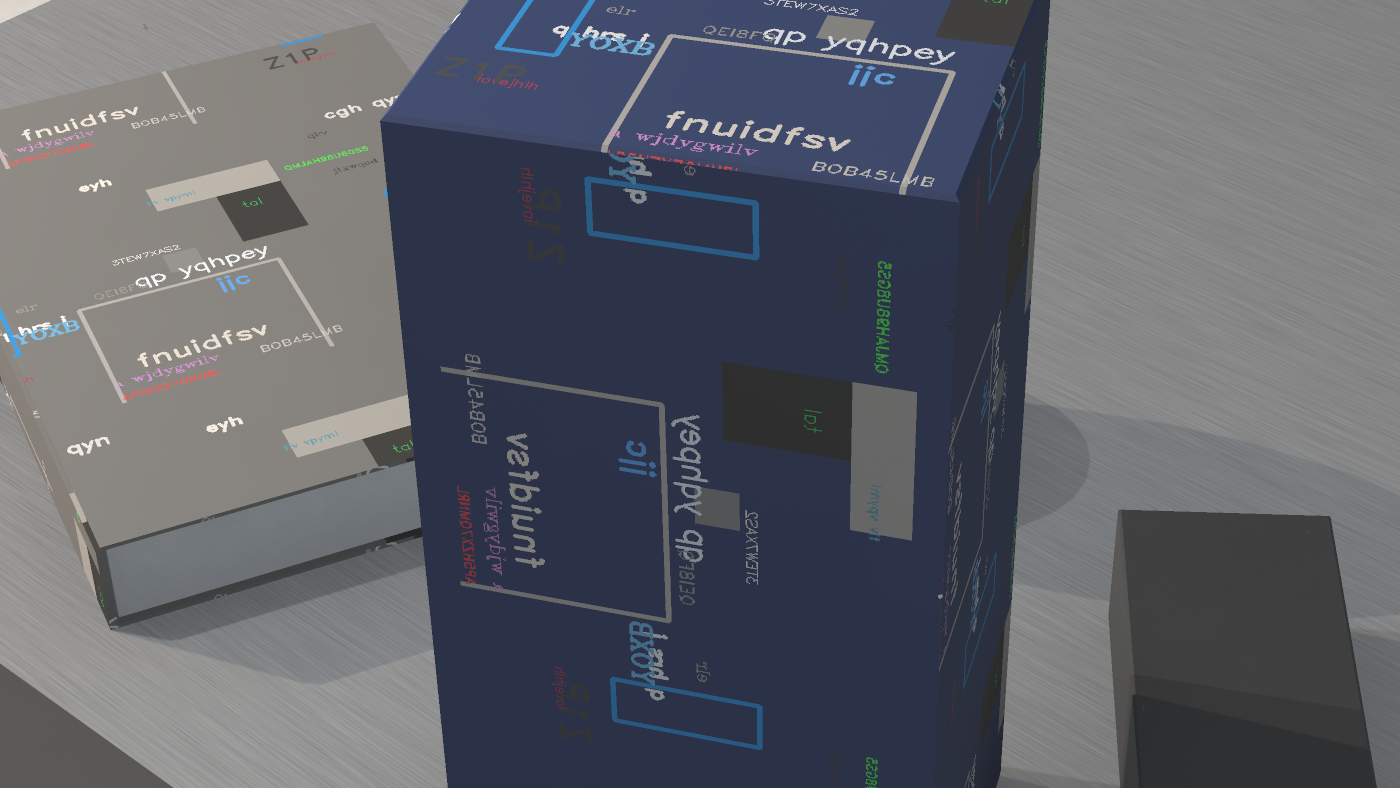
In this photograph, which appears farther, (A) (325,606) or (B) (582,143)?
(A) (325,606)

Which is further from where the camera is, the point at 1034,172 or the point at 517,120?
the point at 1034,172

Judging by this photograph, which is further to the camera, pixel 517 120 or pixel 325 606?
pixel 325 606

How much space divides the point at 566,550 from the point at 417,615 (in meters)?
0.146

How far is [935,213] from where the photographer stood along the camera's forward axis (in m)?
0.389

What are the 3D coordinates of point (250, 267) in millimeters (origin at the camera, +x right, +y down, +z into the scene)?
(-105, -30, 652)

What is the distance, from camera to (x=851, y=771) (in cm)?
45.8

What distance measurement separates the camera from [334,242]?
0.660 metres

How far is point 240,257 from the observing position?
65.6cm

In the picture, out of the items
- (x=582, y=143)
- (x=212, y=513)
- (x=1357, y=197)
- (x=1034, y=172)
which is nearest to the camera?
(x=582, y=143)

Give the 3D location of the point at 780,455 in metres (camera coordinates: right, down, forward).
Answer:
(0.012, 0.009, 0.423)

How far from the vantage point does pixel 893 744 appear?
17.78 inches

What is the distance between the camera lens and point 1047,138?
0.733 m

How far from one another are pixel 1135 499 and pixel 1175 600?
7.4 cm

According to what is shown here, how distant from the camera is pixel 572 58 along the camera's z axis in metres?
0.419

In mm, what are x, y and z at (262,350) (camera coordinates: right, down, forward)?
(-98, -10, 626)

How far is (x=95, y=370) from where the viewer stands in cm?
62.1

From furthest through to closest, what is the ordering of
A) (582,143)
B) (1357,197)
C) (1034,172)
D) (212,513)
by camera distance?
(1357,197) > (212,513) > (1034,172) > (582,143)

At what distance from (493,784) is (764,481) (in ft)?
0.301

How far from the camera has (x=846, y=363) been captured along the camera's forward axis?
409mm

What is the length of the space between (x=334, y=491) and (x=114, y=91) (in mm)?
176

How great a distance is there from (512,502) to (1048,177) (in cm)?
30.8

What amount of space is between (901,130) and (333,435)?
0.759ft
